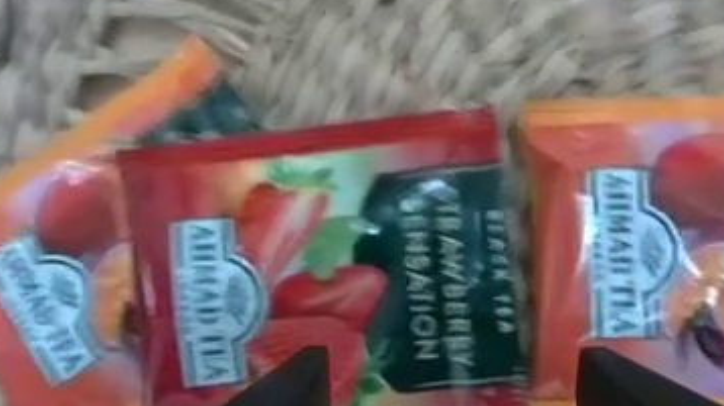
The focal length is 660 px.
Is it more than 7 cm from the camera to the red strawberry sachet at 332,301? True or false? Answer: true
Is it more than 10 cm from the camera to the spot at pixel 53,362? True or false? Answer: true
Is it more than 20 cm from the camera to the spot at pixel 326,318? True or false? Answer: false
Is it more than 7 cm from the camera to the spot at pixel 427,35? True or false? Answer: true
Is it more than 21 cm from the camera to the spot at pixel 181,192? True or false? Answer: false
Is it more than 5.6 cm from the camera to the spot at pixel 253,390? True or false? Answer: true
